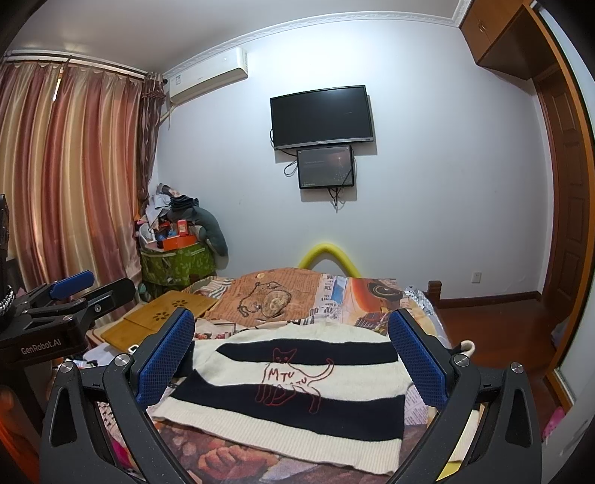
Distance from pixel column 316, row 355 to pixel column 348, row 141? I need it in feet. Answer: 4.6 ft
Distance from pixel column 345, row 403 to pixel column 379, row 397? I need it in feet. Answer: 0.2 ft
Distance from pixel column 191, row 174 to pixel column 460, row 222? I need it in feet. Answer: 7.6 ft
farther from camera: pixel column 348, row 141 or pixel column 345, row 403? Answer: pixel column 348, row 141
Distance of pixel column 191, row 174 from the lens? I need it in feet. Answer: 6.4 ft
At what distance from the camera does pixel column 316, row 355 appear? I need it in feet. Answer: 1.6 ft
